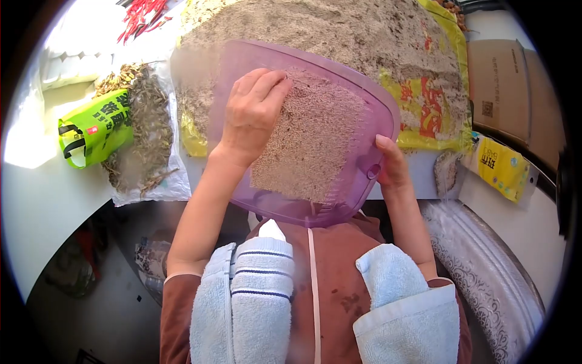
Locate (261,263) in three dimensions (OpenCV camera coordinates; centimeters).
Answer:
(-2.5, 7.0, 17.5)

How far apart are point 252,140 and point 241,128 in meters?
0.019

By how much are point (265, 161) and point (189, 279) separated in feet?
0.711

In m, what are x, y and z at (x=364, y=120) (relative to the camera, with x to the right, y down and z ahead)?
(0.118, -0.108, 0.250)

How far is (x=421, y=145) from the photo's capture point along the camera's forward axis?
18.65 inches

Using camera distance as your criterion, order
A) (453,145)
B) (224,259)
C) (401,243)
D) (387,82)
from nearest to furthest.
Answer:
(224,259), (401,243), (387,82), (453,145)

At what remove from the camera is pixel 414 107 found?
0.429 meters

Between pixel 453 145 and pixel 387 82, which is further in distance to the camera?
pixel 453 145

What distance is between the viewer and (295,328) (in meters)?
0.138

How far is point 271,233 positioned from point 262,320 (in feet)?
0.395

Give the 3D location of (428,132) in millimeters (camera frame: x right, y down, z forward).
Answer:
(464, -194, 457)

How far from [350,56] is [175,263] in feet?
1.897

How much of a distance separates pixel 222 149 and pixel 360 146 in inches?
7.97

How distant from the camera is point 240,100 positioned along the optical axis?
191 millimetres

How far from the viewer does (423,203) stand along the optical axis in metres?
0.639

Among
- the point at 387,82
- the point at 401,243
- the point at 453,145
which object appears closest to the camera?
the point at 401,243

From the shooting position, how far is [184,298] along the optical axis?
0.185m

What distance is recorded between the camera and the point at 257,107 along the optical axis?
0.190m

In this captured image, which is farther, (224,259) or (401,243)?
(401,243)

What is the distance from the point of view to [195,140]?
460 mm

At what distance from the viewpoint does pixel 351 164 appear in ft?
0.931

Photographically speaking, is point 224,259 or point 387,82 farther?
point 387,82

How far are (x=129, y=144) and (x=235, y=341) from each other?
67.5 cm
